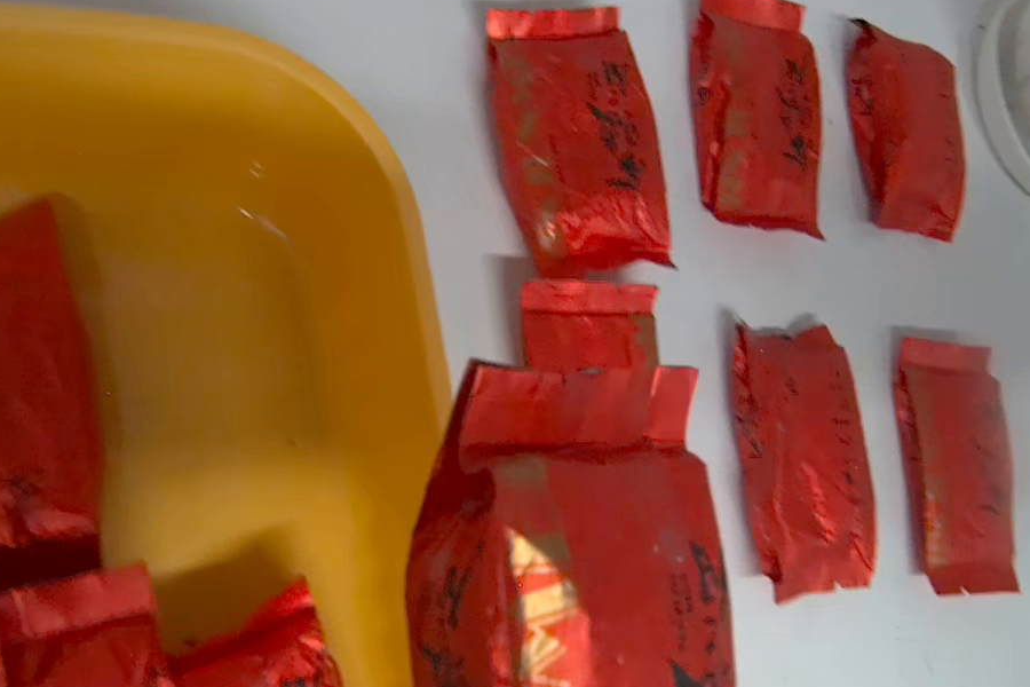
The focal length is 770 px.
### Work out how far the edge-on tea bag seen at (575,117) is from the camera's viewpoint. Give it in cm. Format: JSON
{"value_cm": 27.7}

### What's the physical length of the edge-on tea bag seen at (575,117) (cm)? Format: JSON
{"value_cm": 9.4}

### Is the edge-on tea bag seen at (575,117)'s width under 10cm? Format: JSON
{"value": true}

